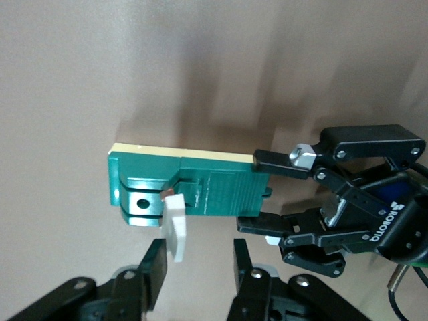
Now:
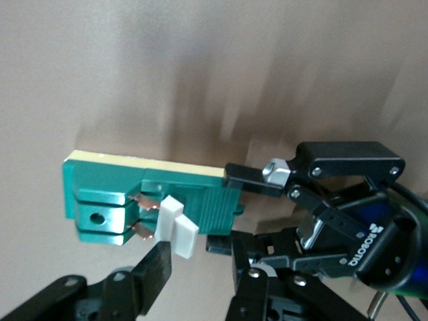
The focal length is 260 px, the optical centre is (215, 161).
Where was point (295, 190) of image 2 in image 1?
[321, 173]
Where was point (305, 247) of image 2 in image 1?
[329, 225]
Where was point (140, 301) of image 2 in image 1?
on the gripper
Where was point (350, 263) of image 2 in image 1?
[372, 239]
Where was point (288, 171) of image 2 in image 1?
[314, 155]
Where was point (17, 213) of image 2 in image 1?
[65, 202]
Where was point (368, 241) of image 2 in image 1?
[389, 218]
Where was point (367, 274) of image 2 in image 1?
[388, 249]
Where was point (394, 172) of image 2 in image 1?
[415, 153]
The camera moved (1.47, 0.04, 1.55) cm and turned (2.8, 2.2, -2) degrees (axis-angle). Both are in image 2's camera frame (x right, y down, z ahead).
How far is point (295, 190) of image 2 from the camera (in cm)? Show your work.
Match in image 1: (321, 173)
Lens distortion: small
Without the rotation = (321, 173) rotated by (-2.8, -2.2, 2) degrees = (309, 189)
Parallax in x = 309 − 295 = 14 px
Pixels from centre = 309 − 215 = 94 px
Depth = (focal length × move right − pixels from centre × move ahead) ÷ parallax = (260 × 1.47 − 94 × 1.55) ÷ 14 = (382.2 − 145.7) ÷ 14 = 236.5 ÷ 14 = 16.9 cm
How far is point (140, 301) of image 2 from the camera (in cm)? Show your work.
Match in image 1: it moves with the camera, so can't triangulate
Estimated depth ≈ 9.2 cm
